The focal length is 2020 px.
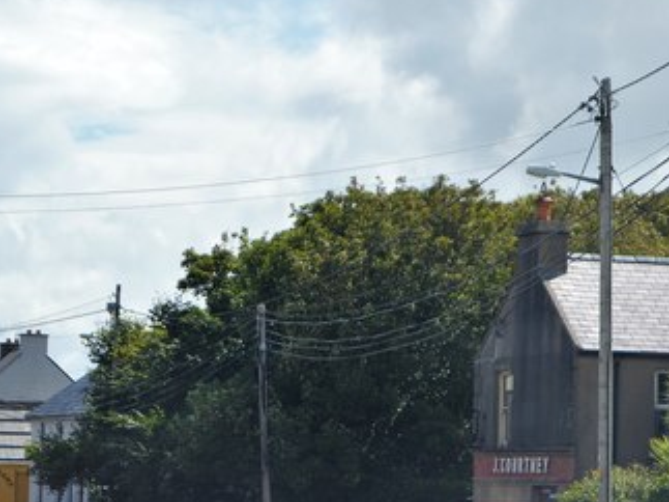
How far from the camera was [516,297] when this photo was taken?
51.5 meters

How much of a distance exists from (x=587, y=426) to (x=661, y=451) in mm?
8098

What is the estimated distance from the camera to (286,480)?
5799cm

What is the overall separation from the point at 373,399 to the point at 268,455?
3446mm

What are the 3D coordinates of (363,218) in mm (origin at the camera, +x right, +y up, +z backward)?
(877, 971, -61088)

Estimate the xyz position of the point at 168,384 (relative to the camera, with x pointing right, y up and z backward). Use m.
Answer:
(-5.44, -4.39, -66.04)

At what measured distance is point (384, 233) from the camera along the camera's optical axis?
59.7 meters

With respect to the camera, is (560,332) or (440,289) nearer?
(560,332)

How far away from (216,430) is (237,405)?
3.13 ft

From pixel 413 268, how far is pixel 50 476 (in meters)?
16.8

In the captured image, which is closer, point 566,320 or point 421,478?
point 566,320

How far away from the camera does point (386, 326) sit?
5834cm

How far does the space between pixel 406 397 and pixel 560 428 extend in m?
9.87

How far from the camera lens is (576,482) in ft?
148

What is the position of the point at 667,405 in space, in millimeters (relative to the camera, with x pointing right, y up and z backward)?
(7884, -3651, -47802)

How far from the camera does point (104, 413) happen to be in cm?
6640

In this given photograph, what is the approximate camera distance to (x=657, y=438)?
44268 mm

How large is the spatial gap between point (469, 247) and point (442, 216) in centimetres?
152

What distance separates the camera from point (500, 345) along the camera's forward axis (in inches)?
2067

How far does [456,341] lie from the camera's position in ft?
194

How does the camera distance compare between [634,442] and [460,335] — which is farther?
[460,335]
